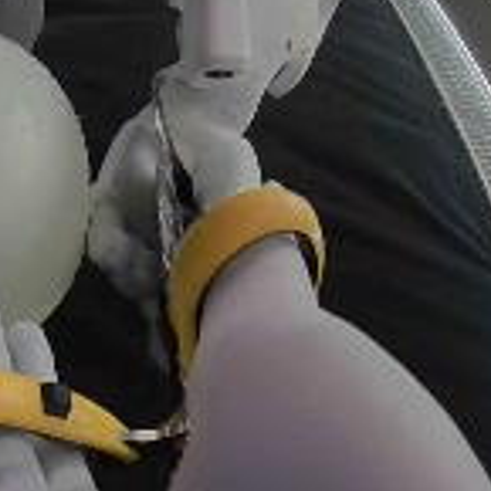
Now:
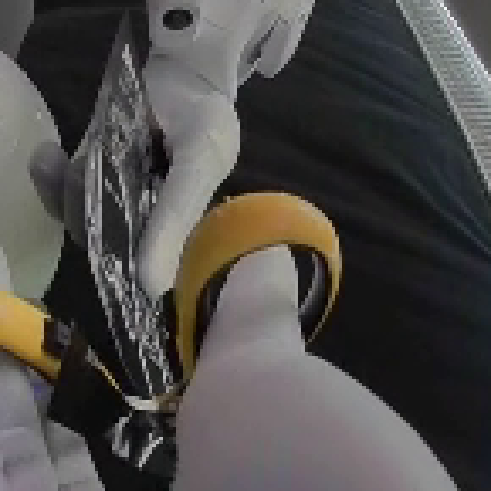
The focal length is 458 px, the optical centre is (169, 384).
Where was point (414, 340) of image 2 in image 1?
[417, 346]
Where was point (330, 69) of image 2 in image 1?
[333, 78]
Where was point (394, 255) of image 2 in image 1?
[397, 263]
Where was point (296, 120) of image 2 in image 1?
[302, 129]
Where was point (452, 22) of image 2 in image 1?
[452, 31]
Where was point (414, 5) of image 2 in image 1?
[415, 14]
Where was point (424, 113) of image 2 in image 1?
[426, 122]
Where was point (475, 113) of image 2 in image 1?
[476, 122]
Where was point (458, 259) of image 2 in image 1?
[460, 266]
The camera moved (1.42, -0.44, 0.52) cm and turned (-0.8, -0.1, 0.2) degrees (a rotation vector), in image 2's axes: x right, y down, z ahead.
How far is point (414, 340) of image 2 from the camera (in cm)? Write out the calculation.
In image 1: (417, 346)
Lens distortion: too large to triangulate
Depth by eye ~ 109.5 cm
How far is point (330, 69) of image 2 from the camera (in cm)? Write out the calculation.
In image 1: (333, 78)
Lens distortion: too large to triangulate
Depth by eye ~ 145.7 cm
